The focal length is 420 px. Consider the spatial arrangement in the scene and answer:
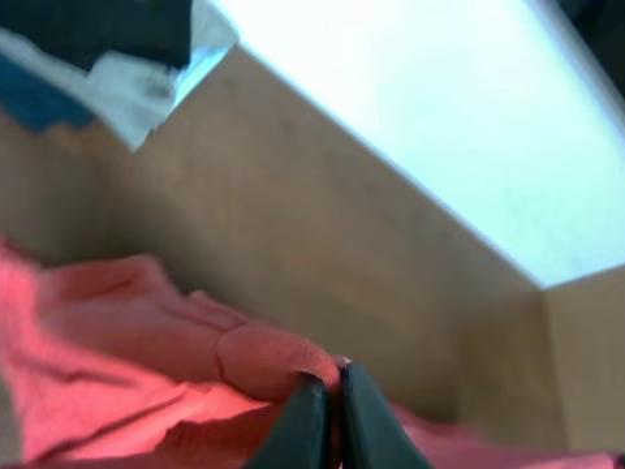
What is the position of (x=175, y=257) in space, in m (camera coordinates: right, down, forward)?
(-0.156, 0.026, 0.492)

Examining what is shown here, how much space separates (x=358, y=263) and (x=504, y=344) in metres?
0.426

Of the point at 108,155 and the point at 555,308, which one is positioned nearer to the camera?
the point at 108,155

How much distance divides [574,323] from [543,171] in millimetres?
451

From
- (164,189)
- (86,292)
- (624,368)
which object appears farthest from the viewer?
(624,368)

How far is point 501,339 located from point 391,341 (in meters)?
0.354

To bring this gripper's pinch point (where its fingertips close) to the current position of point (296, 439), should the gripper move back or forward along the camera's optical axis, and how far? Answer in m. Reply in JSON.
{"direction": "back", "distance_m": 0.033}

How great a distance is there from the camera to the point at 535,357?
3.076 feet

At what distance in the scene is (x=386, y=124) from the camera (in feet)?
2.589

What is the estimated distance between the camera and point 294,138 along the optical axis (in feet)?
2.289

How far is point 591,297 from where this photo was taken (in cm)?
102.0

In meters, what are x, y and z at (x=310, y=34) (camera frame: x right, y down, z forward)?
(-0.002, -0.318, 0.673)

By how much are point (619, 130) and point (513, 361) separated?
495mm

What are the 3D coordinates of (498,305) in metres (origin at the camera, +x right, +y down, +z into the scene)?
(0.412, 0.157, 0.914)

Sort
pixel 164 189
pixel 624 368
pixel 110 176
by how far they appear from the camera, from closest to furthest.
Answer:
pixel 110 176 → pixel 164 189 → pixel 624 368

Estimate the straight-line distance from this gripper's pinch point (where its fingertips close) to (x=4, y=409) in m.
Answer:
0.377

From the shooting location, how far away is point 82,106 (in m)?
0.461

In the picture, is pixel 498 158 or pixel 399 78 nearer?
pixel 399 78

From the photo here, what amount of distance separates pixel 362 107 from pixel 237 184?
31.1cm

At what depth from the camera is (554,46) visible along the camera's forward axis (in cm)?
62.5

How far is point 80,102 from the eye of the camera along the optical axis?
46.0cm

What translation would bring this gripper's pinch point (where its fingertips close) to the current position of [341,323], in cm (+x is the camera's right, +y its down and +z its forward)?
(3.9, 9.5, 51.8)

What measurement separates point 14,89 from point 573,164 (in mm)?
880

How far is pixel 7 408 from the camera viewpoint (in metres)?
0.354

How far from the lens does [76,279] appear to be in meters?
0.404

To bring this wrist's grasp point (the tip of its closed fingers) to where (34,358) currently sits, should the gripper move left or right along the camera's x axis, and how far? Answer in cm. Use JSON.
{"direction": "left", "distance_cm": 23.7}
